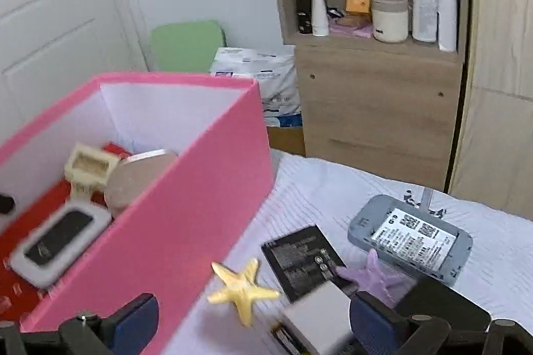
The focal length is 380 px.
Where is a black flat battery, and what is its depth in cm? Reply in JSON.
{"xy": [302, 261], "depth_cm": 26.6}
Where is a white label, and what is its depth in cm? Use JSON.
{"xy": [409, 238], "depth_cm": 26.5}
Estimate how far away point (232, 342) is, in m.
0.231
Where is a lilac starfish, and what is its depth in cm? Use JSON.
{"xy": [379, 276], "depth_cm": 24.3}
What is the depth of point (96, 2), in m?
1.246
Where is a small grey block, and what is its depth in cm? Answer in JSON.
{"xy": [320, 327], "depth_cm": 21.3}
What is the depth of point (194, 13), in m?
1.318
